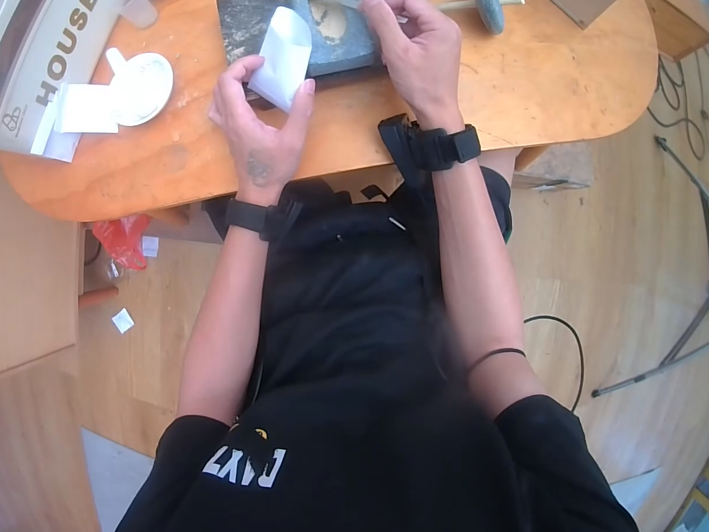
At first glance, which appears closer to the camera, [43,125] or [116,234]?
[43,125]

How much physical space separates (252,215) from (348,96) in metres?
0.163

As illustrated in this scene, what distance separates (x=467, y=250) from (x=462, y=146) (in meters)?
0.091

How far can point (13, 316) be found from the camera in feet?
1.731

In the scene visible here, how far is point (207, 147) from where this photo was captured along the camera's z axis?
354 millimetres

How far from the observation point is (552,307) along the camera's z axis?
41.52 inches

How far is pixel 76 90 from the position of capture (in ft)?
1.008

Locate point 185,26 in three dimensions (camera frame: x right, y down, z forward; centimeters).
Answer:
(-19.8, -30.0, 33.6)

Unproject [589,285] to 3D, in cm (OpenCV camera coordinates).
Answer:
(83.6, 8.4, 105.8)

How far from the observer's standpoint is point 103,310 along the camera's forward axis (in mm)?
1022

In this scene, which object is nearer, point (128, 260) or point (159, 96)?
point (159, 96)

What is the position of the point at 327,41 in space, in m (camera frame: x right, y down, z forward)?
(-0.015, -0.190, 0.262)

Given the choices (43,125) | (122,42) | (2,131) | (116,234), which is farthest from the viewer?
(116,234)

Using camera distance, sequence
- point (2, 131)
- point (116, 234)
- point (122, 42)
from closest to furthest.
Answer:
point (2, 131)
point (122, 42)
point (116, 234)

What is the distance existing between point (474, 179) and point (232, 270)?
232 mm

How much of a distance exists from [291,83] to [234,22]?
129mm

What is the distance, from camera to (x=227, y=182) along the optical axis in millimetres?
358

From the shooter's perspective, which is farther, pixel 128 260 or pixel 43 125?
pixel 128 260

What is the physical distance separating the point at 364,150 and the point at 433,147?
3.84 inches

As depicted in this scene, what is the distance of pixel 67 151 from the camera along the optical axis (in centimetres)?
33.4

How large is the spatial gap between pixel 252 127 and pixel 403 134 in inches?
5.32

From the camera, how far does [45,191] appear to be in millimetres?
353

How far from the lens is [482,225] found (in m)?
0.296
